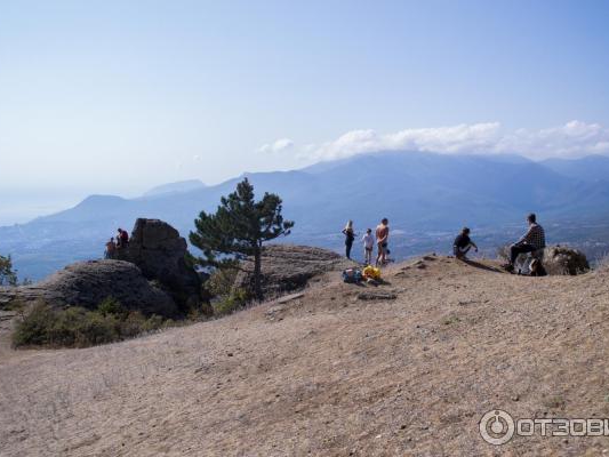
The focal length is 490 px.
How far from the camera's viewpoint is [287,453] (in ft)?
17.7

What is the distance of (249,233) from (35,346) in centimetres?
1033

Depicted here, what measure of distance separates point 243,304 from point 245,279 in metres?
3.08

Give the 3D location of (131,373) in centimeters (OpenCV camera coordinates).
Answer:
(-360, 302, 1025)

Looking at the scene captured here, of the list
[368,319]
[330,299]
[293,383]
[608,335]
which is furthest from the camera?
[330,299]

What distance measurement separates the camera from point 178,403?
7.91 meters

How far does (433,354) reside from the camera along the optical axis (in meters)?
7.38

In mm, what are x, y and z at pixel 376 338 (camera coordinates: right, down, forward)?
(1302, 1997, 8875)

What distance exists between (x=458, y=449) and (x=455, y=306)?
5.77 metres

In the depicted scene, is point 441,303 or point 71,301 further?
point 71,301

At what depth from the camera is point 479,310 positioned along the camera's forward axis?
934 centimetres

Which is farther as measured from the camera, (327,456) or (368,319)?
(368,319)

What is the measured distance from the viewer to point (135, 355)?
11718mm

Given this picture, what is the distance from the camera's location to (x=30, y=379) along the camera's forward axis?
36.8 feet

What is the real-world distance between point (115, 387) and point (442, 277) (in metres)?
9.24

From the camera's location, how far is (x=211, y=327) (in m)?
13.9

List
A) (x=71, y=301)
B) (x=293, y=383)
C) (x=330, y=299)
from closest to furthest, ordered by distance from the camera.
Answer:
1. (x=293, y=383)
2. (x=330, y=299)
3. (x=71, y=301)

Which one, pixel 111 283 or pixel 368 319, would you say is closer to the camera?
pixel 368 319

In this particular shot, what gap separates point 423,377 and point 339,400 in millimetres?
1158

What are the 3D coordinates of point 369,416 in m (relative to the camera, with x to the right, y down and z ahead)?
(0.77, 2.24, 5.83)

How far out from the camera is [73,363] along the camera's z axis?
12064 millimetres

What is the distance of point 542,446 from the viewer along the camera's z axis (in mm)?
4319

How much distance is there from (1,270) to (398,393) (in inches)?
1178
